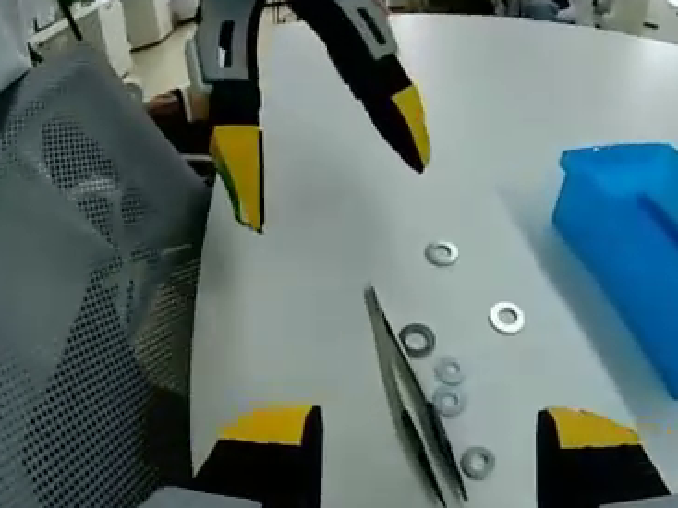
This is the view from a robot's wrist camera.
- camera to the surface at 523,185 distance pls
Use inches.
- That's 10.5 in.
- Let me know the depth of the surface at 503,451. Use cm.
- Its depth is about 14.7 cm.
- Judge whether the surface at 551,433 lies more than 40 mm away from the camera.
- yes
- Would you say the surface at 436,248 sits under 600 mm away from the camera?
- yes
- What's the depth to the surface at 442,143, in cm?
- Approximately 31.3 cm.
